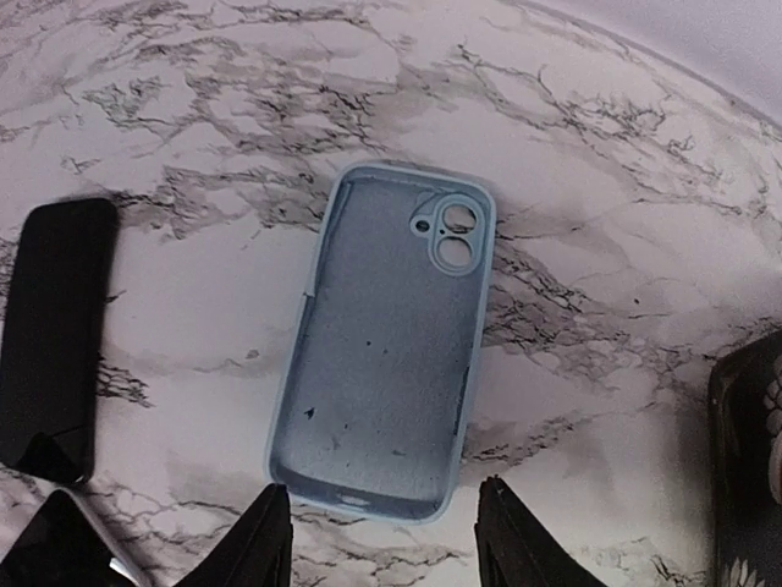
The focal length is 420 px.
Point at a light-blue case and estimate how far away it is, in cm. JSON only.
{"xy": [385, 336], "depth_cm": 18.0}
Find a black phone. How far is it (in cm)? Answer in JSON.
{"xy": [55, 336], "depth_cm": 16.6}
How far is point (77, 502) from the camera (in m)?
0.14
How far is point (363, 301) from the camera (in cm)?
18.4
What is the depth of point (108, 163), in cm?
20.4
